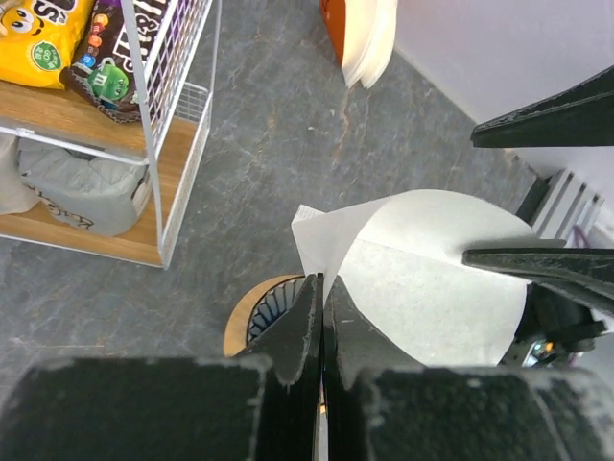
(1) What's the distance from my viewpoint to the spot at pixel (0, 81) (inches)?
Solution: Around 9.9 in.
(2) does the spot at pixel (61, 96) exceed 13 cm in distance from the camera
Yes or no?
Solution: Yes
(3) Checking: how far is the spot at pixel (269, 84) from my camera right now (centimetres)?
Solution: 60.8 cm, roughly.
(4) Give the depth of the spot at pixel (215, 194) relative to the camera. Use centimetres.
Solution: Estimated at 53.2 cm.
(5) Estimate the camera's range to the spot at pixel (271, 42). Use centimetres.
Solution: I'd estimate 63.4 cm.
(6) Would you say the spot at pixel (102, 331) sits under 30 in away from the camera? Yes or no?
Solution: Yes
